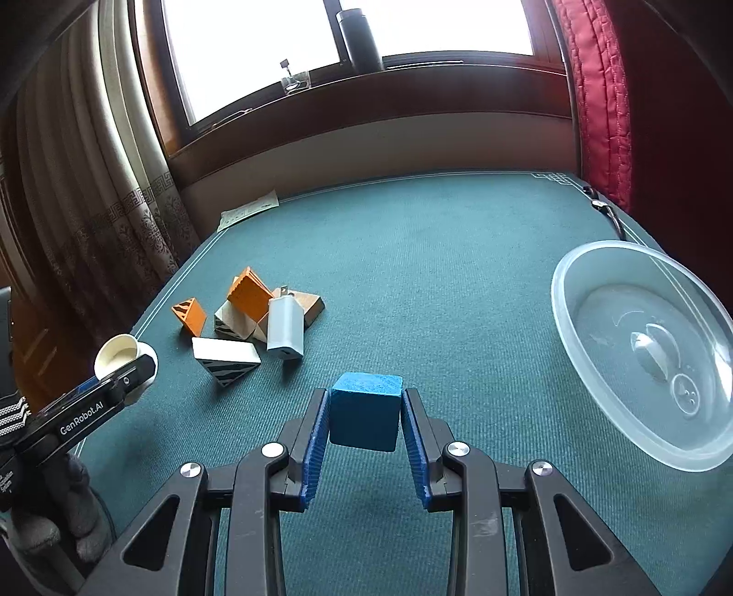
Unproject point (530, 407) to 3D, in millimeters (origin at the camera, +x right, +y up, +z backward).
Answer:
(103, -54, -153)

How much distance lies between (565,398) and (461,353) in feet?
0.27

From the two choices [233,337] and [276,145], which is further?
[276,145]

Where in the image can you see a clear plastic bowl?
(568, 321)

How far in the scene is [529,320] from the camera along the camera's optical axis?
0.662ft

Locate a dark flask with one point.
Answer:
(360, 39)

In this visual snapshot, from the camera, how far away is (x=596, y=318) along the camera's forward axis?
0.599 feet

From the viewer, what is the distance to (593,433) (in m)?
0.12

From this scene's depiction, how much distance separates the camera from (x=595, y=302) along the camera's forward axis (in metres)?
0.19

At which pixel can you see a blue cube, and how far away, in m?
[365,411], 0.114 m

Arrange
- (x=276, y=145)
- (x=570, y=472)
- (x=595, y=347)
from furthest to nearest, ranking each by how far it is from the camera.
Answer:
(x=276, y=145) > (x=595, y=347) > (x=570, y=472)

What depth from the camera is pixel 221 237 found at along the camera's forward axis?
49.9cm

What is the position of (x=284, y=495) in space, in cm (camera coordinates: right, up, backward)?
(-2.2, -4.6, -6.2)

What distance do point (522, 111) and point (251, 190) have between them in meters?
0.68

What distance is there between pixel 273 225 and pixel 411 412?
0.45 m

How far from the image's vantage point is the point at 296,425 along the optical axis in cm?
9.1

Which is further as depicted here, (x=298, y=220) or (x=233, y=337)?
(x=298, y=220)

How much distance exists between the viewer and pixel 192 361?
0.25 m

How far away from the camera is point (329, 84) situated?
439mm

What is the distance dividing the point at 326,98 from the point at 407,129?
19.0 centimetres
